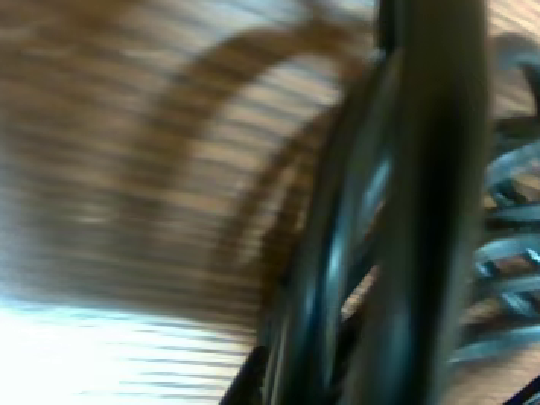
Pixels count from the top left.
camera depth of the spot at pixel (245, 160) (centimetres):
8.2
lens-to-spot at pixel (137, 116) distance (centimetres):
7.4
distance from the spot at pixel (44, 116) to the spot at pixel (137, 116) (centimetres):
1.2
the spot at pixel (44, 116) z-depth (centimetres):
7.1
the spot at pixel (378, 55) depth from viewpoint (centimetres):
7.7
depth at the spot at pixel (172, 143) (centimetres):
7.8
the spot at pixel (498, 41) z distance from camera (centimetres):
8.1
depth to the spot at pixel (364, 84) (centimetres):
7.7
